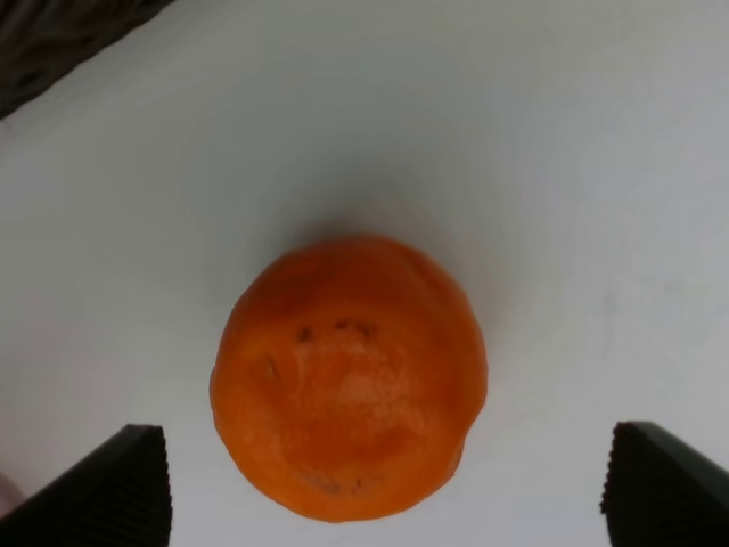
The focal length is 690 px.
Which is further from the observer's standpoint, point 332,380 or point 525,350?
point 525,350

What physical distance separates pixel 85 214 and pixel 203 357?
5.6 centimetres

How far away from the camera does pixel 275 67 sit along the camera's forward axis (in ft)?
0.655

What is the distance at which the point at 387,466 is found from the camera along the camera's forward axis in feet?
0.524

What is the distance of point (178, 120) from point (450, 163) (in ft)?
0.266

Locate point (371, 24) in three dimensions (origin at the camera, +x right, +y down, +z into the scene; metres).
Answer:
(0.002, -0.069, 0.195)

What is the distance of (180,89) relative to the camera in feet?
0.666

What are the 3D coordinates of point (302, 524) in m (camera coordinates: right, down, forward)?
(-0.021, 0.085, 0.233)

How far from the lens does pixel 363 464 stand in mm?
160

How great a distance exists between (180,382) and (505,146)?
125mm

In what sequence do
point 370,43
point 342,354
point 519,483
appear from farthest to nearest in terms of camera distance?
point 519,483 > point 370,43 > point 342,354

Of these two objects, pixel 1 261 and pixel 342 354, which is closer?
pixel 342 354

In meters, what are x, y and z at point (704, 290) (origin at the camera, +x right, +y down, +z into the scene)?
(0.099, 0.005, 0.204)

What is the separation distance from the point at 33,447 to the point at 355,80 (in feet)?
0.526

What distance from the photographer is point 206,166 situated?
0.680ft

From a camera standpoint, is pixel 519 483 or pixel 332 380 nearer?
pixel 332 380

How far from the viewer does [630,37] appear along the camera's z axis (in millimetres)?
191

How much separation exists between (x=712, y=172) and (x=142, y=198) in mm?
166

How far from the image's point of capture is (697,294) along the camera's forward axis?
0.671ft

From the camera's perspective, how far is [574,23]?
19.1cm

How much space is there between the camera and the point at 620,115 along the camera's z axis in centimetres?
19.5

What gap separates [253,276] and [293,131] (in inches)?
1.80

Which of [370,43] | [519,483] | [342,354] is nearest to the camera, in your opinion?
[342,354]
